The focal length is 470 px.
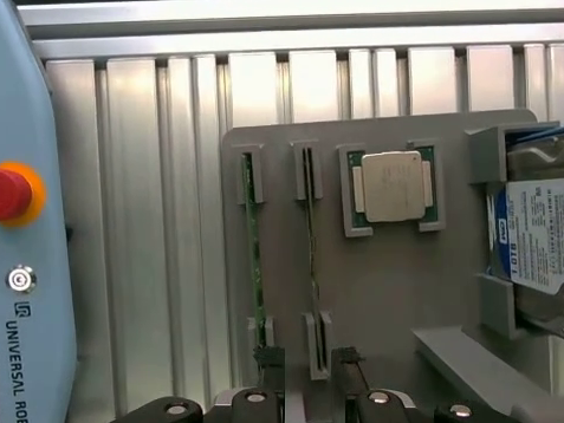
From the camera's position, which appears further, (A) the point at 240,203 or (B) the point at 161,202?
(B) the point at 161,202

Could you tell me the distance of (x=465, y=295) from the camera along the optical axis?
1.006ft

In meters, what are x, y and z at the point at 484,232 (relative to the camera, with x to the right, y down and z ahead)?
(0.134, 0.014, 0.306)

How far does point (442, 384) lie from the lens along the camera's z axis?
307 mm

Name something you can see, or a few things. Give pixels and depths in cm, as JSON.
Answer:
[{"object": "grey holder", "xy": [384, 306], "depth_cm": 30.5}, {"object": "ram", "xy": [312, 258], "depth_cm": 29.0}]

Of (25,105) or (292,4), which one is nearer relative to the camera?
(25,105)

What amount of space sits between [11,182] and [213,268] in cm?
12.9

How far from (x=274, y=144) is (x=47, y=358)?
7.44 inches

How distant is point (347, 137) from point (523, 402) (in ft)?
0.596

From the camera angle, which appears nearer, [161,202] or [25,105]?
[25,105]

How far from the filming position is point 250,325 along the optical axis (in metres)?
0.291

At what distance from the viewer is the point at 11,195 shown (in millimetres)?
250

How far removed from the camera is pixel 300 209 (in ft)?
0.994

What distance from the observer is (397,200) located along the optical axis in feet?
0.952

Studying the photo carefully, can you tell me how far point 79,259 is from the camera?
0.308 m

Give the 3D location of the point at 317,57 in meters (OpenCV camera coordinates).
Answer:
(0.024, -0.102, 0.309)

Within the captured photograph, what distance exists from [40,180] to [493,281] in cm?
27.7

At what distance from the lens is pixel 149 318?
31.1 cm
